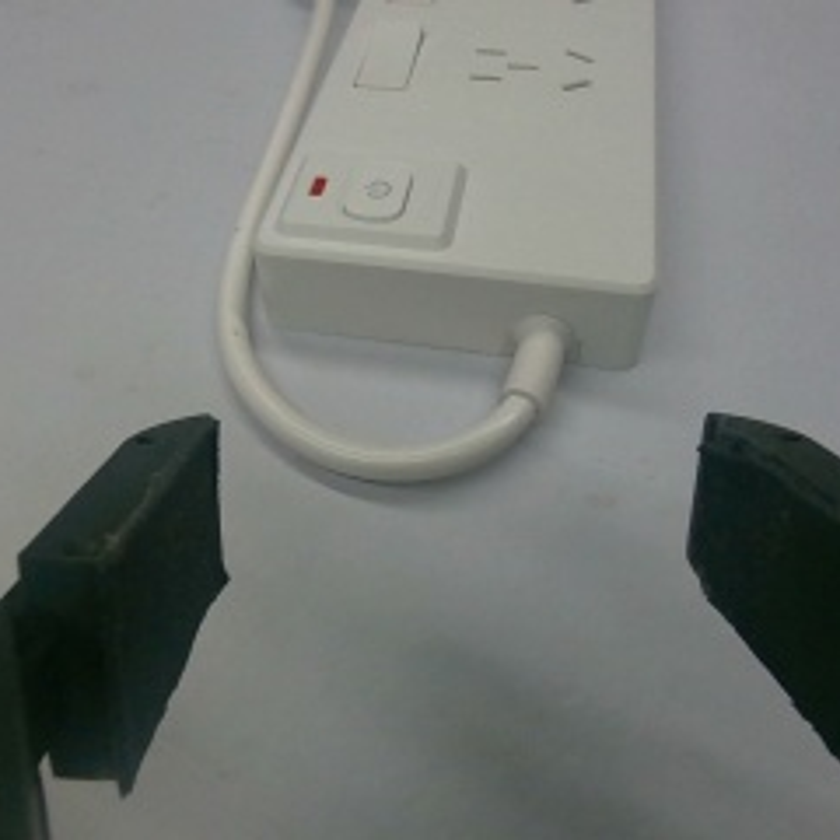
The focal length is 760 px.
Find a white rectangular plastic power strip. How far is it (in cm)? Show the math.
Pixel: (456, 222)
Endpoints: (281, 183), (652, 183)
Span in the image = 652 − 281 = 371 px
Actual span ≈ 8.4 cm
Depth = focal length × actual span / span in the image = 760 × 8.4 / 371 = 17.2 cm
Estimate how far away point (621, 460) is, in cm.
15.8
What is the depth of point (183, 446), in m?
0.088
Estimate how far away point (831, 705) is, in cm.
7.4
